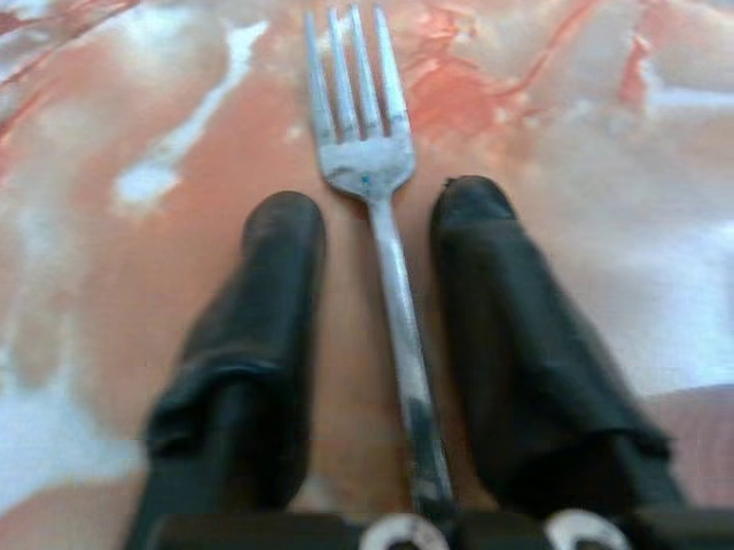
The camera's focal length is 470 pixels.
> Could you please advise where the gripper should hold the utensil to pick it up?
Across its narrow handle, please.
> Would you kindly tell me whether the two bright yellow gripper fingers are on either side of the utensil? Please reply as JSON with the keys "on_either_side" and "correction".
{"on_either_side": true, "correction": "The gripper fingers are black, not bright yellow."}
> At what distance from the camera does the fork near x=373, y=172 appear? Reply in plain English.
The fork near x=373, y=172 sits about 11.3 centimetres away.
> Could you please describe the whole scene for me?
A silver-coloured metal fork lies on a shiny surface with a marbled pattern of reddish-brown and whitish patches. Two dark gripper fingers reach in from the bottom of the picture, one on each side of the fork's handle. The fork's tines point towards the top of the picture.
